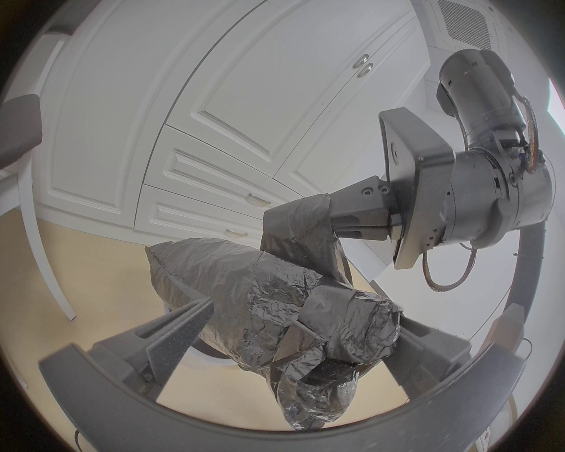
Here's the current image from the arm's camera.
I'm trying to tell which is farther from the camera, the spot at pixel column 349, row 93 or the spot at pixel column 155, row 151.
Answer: the spot at pixel column 349, row 93
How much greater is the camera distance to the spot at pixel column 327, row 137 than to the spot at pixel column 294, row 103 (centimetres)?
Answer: approx. 14.7 centimeters
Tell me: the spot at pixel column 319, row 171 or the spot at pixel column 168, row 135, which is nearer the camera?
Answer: the spot at pixel column 168, row 135
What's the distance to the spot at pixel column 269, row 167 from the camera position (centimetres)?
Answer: approx. 53.3 centimeters
